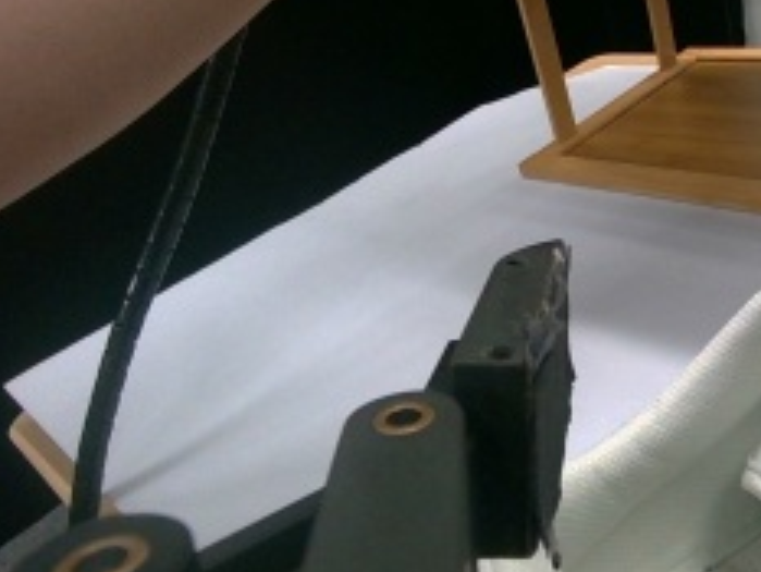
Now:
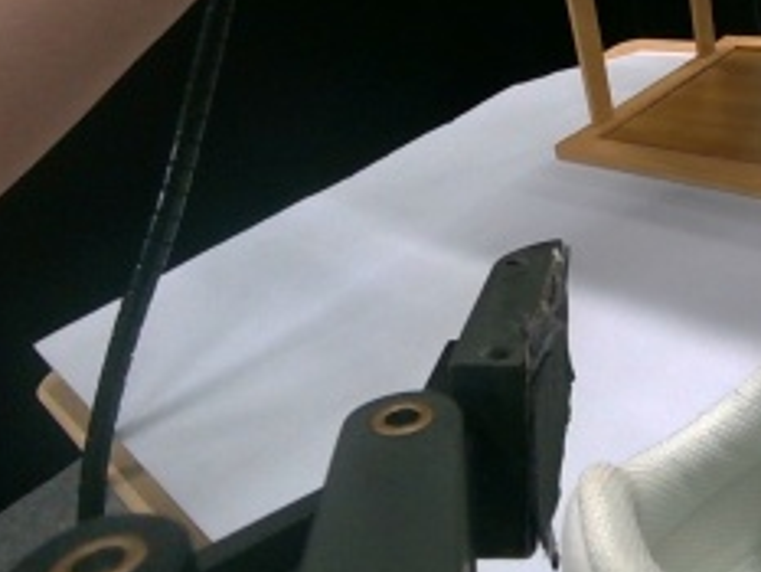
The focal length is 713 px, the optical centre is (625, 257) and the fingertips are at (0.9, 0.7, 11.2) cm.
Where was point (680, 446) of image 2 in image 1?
[602, 455]
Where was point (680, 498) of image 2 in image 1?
[607, 506]
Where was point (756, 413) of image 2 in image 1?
[676, 419]
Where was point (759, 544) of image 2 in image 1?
[697, 547]
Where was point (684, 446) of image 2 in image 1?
[605, 455]
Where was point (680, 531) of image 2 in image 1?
[613, 537]
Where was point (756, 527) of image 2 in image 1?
[692, 531]
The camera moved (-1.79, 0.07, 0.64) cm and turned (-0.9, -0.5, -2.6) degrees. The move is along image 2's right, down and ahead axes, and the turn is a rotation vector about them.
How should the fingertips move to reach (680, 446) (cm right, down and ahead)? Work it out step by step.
In image 1: (602, 455)
Lens distortion: small
With the camera's turn undone = (602, 455) rotated by (0.9, 0.5, 2.6) degrees = (600, 442)
Disparity in x = 600 - 680 = -80 px
Pixels from centre = 600 - 625 = -25 px
Depth = (focal length * move right - pixels from centre * move ahead) / disparity = (713 * (-1.79) - (-25) * 0.64) / (-80) = (-1276.27 - (-16)) / (-80) = -1260.27 / (-80) = 15.8 cm
Right of the camera = (x - centre x) * depth / focal length = (680 - 625) * 15.8 / 713 = 1.2 cm
Down from the camera = (y - centre y) * depth / focal length = (446 - 257) * 15.8 / 713 = 4.2 cm
Offset = (right, down, depth) - fingertips = (1.2, 4.2, 15.8) - (0.9, 0.7, 11.2) = (0.3, 3.5, 4.6) cm
Between the fingers? no
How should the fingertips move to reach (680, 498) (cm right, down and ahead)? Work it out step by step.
In image 1: (607, 506)
Lens distortion: small
With the camera's turn undone = (607, 506) rotated by (0.9, 0.5, 2.6) degrees = (602, 493)
Disparity in x = 602 - 680 = -78 px
Pixels from centre = 602 - 625 = -23 px
Depth = (focal length * move right - pixels from centre * move ahead) / disparity = (713 * (-1.79) - (-23) * 0.64) / (-78) = (-1276.27 - (-14.72)) / (-78) = -1261.55 / (-78) = 16.2 cm
Right of the camera = (x - centre x) * depth / focal length = (680 - 625) * 16.2 / 713 = 1.2 cm
Down from the camera = (y - centre y) * depth / focal length = (498 - 257) * 16.2 / 713 = 5.5 cm
Offset = (right, down, depth) - fingertips = (1.2, 5.5, 16.2) - (0.9, 0.7, 11.2) = (0.3, 4.8, 5.0) cm
Between the fingers? no
